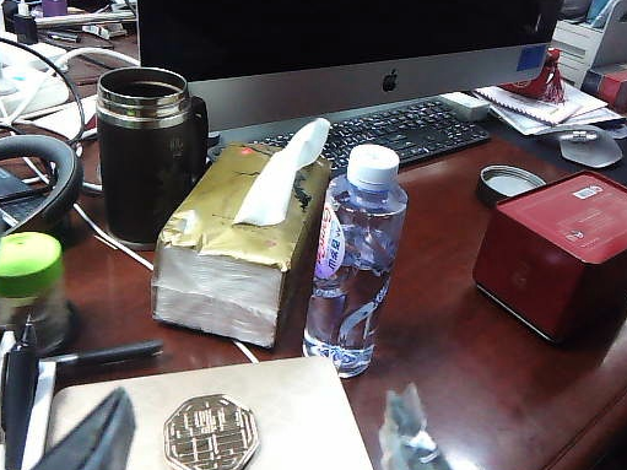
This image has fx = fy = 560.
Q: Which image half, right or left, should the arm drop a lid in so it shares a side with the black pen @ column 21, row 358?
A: left
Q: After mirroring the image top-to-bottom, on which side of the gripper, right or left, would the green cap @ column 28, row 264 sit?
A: left
